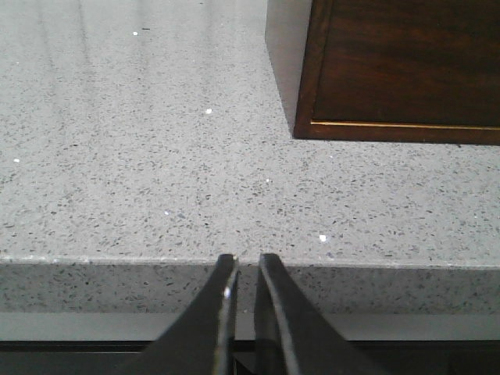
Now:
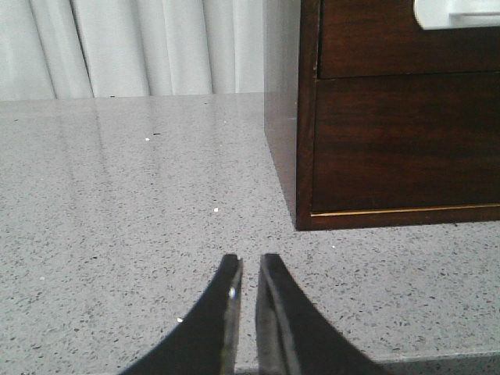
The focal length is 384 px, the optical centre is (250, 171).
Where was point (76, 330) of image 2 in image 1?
[53, 212]
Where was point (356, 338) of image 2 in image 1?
[348, 242]
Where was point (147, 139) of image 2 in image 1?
[135, 33]
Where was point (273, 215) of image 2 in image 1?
[270, 121]
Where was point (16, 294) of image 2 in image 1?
out of view
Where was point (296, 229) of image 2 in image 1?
[293, 137]
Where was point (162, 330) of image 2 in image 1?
[147, 220]
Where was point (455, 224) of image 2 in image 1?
[459, 145]
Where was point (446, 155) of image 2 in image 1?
[466, 67]
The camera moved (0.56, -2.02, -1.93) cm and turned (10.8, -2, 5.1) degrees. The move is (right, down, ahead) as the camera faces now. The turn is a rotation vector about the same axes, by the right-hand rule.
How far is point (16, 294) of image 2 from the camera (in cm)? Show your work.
In image 1: out of view, so can't triangulate
Depth by eye ~ 24.7 cm
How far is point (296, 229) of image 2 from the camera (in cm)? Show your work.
In image 1: (293, 137)
Lens distortion: small
Without the rotation = (293, 137) rotated by (-10.8, 2, -5.1) degrees = (307, 205)
Shift in y = 205 - 229 = -24 px
Pixels from centre = 205 - 171 = 34 px
Depth = (focal length * move down - pixels from centre * move ahead) / shift = (384 * (-2.02) - 34 * (-1.93)) / (-24) = (-775.68 - (-65.62)) / (-24) = -710.06 / (-24) = 29.6 cm
